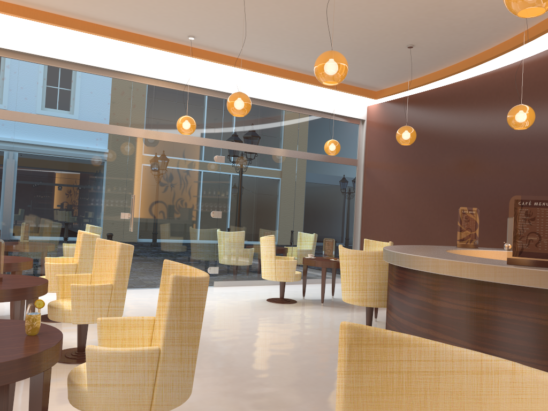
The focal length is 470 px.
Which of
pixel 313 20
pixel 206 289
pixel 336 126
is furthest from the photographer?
pixel 336 126

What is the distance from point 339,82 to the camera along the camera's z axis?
4128 mm

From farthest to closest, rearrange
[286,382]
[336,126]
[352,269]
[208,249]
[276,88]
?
[336,126] → [276,88] → [208,249] → [352,269] → [286,382]

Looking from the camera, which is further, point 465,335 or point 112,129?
point 112,129

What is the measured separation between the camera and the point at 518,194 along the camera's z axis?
22.5 ft

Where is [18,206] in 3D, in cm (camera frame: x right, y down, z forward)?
(-373, 1, 693)

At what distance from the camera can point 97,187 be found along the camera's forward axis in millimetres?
7484

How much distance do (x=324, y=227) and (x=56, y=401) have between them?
23.2ft

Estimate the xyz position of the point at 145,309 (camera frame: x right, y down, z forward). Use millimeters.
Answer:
(-1692, 1374, 6265)

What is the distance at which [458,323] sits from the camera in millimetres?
2946

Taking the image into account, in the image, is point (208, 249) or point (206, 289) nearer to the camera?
point (206, 289)

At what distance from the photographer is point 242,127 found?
8786 mm

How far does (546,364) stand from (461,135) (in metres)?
6.04

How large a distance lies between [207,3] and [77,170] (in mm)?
3245

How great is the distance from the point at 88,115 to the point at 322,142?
453 centimetres

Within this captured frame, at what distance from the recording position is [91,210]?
7.45 meters

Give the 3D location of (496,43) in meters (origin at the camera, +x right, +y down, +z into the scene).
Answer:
(3.23, -2.35, 6.88)

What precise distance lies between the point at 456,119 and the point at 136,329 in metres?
6.98

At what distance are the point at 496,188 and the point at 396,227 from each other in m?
2.36

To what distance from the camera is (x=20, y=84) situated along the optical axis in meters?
6.93

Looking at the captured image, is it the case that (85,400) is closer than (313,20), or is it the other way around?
(85,400)

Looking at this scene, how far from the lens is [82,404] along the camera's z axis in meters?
2.23

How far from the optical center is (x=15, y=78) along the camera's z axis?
6899mm
